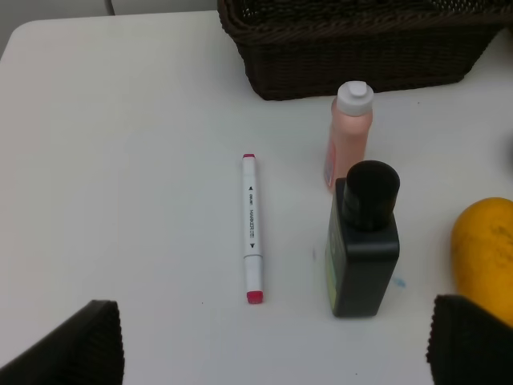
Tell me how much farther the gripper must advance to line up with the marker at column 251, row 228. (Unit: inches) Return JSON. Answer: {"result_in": 10.6}
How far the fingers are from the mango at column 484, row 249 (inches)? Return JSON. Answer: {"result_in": 11.0}
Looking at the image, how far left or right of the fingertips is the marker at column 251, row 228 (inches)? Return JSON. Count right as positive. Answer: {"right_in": -0.4}
